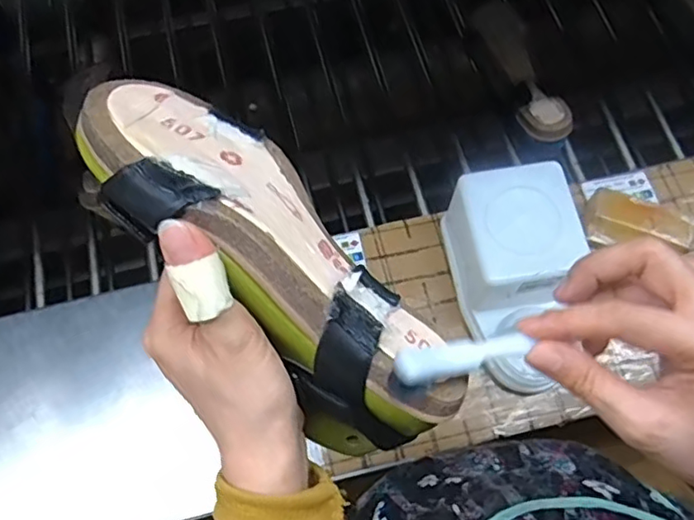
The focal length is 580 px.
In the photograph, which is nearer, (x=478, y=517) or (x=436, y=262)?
(x=478, y=517)

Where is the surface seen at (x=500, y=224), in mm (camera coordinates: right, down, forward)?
(133, -31, 508)

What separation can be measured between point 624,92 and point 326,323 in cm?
98.0

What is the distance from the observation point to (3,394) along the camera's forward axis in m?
0.579

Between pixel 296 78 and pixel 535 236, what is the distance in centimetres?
71.6

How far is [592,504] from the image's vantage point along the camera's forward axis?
379 millimetres

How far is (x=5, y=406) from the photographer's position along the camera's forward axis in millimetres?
576

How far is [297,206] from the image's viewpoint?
0.274m

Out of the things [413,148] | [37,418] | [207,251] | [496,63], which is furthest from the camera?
[413,148]

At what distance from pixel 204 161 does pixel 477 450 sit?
0.337 metres

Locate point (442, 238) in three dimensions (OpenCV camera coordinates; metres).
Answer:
(0.101, -0.022, 0.615)

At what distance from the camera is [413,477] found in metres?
0.449

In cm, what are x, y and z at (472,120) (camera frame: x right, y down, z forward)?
(21.7, -24.2, 101.1)

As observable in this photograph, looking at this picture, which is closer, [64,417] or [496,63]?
[64,417]

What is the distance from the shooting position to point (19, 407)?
1.884ft

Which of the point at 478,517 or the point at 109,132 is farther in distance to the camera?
the point at 478,517

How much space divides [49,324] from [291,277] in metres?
0.456

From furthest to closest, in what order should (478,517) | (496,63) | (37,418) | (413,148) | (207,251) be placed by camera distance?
(413,148) → (496,63) → (37,418) → (478,517) → (207,251)

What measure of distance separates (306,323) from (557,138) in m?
0.514

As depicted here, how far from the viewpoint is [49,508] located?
54.2 centimetres

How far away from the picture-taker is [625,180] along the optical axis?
2.095 ft

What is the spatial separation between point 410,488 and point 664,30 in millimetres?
703

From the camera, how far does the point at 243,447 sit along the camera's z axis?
0.262 metres
